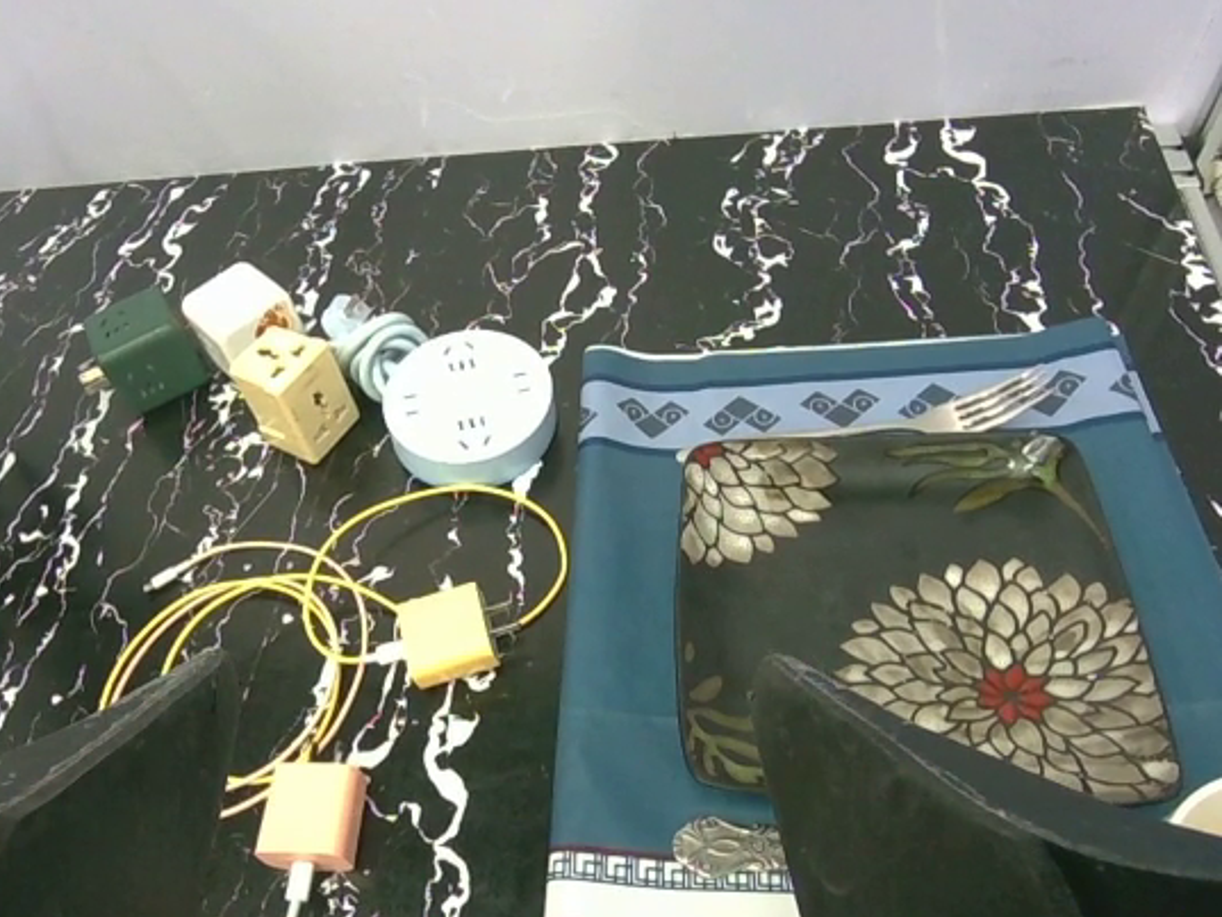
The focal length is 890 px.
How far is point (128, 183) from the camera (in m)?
0.810
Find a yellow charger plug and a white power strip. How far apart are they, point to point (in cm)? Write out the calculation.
Yellow charger plug: at (444, 638), depth ≈ 43.4 cm
White power strip: at (472, 397), depth ≈ 52.0 cm
Difference across the image ≈ 13.3 cm
Depth difference = 52.0 - 43.4 = 8.6 cm
Total distance = √(difference across the image² + depth difference²) = √(13.3² + 8.6²) = 15.8 cm
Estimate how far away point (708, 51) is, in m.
0.636
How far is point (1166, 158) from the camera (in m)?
0.581
